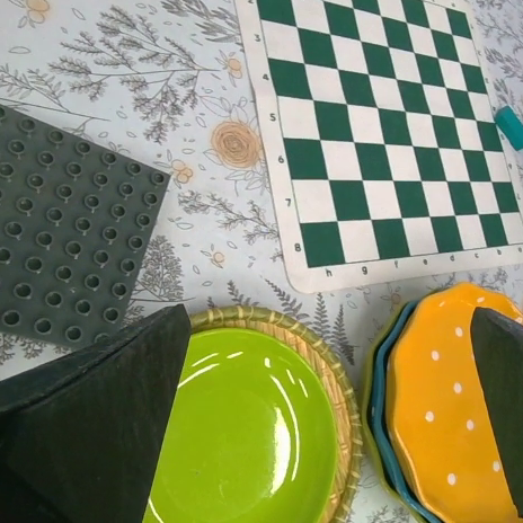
Starting from the middle of the photo, should the arm slide left or right to touch the grey studded baseplate?
left

Suppose the grey studded baseplate moved straight down the image without any sideways drift. Would it end up in the right half of the frame?
no

Sliding the camera sideways to get the orange white-dotted scalloped plate at pixel (435, 410) out of the shot quickest, which way should it move, left or right?
left

